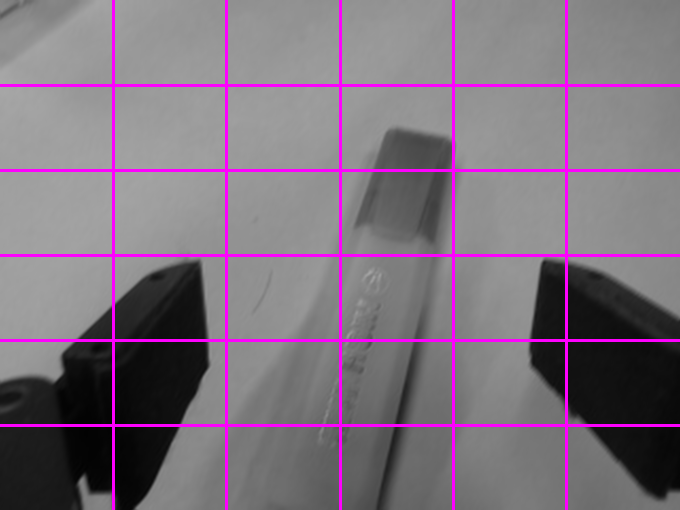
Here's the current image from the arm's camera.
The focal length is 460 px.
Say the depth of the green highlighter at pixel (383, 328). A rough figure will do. About 12 centimeters
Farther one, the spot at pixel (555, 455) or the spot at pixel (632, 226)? The spot at pixel (632, 226)
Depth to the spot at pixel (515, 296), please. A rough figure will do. About 13 centimeters
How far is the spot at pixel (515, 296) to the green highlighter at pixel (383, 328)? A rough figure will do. About 4 centimeters
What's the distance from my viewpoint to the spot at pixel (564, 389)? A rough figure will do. About 9 centimeters
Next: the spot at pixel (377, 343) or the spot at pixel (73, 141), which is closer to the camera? The spot at pixel (377, 343)
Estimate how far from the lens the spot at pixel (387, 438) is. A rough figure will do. About 11 centimeters
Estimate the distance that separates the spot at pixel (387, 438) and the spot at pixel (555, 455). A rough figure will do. About 4 centimeters
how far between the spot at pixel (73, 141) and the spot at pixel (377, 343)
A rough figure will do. About 14 centimeters
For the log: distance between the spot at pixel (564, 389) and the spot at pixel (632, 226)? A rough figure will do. About 8 centimeters
